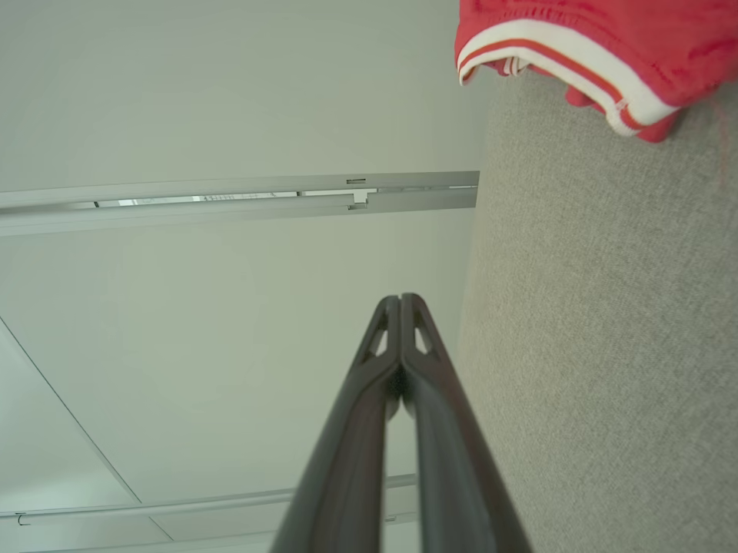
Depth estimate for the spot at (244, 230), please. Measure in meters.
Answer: 0.687
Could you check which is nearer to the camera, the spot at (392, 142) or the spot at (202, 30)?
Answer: spot at (202, 30)
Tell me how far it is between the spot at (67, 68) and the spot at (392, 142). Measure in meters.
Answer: 0.478
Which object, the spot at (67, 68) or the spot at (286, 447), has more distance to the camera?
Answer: spot at (286, 447)
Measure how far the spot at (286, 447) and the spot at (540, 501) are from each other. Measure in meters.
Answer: 0.889
